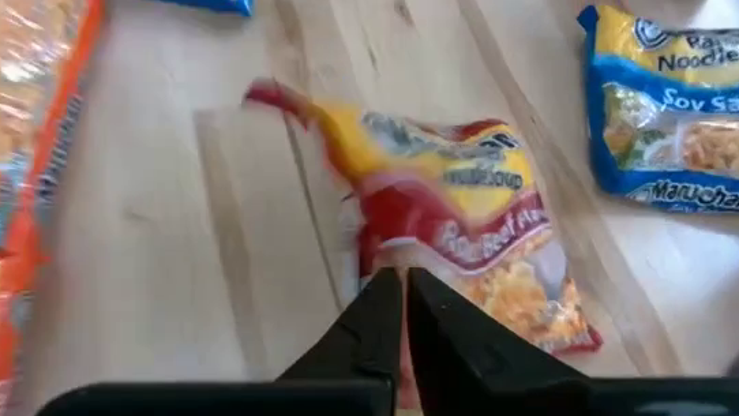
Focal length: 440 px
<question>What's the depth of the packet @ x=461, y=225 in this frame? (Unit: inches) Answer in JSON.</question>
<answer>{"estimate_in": 6.5}</answer>
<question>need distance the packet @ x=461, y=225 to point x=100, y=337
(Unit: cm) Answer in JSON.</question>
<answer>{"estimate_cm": 15.3}</answer>
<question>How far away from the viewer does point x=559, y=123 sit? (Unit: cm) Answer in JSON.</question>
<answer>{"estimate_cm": 24.5}</answer>
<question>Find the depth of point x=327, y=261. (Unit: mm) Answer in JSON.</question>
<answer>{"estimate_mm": 203}</answer>
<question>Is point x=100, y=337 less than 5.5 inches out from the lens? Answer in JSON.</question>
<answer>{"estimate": false}</answer>
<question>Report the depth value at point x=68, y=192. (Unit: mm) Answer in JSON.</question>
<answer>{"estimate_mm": 200}</answer>
